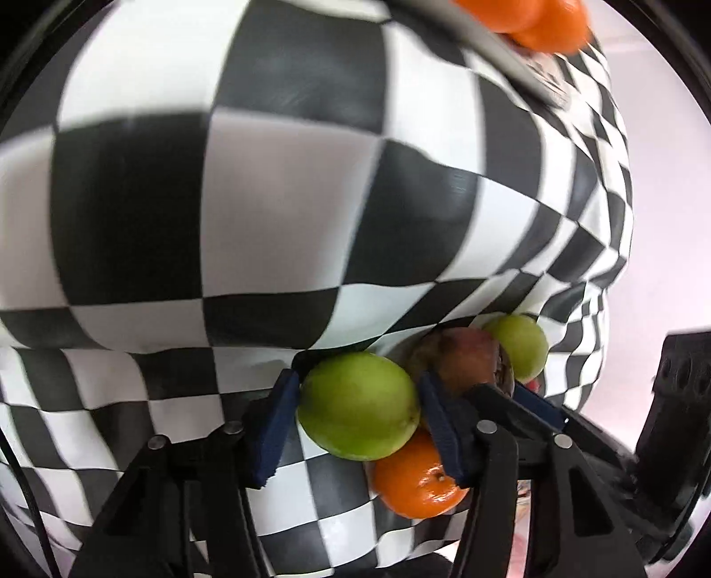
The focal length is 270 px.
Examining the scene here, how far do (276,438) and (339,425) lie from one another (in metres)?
0.029

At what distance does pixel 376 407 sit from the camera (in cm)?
10.5

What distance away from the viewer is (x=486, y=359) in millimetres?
128

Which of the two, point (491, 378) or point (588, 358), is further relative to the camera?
point (588, 358)

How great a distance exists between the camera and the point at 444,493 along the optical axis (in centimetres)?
12.1

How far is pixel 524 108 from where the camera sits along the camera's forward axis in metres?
0.067

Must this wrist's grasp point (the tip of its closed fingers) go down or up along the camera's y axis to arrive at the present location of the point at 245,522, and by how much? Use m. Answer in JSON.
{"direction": "down", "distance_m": 0.019}

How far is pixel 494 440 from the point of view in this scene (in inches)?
2.75

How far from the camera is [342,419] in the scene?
0.104 m

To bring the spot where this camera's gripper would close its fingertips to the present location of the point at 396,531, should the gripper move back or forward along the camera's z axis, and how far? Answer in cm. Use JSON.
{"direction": "forward", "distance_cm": 4.5}

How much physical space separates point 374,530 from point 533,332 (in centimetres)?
19.8

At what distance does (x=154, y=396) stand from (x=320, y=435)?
0.276ft

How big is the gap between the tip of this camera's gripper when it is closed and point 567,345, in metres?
0.269

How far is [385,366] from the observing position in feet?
0.389

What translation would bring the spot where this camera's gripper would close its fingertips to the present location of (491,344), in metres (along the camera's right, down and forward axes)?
(0.073, -0.011, 0.004)

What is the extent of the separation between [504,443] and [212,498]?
0.087m

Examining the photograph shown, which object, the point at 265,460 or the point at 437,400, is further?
the point at 437,400

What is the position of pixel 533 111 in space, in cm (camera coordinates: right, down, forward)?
(7.1, -7.5, 7.1)

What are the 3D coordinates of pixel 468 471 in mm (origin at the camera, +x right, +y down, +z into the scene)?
(33, 50, 64)

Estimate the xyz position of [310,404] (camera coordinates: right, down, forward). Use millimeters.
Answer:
(-20, 44, 111)

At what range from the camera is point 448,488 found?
0.402 ft

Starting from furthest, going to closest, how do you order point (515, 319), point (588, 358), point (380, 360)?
point (588, 358), point (515, 319), point (380, 360)

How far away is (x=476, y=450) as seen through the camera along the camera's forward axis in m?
0.071

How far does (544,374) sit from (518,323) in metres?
0.129

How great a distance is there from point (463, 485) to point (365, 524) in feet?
0.508

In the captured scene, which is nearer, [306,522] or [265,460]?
[265,460]

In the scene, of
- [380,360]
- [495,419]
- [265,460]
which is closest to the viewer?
[265,460]
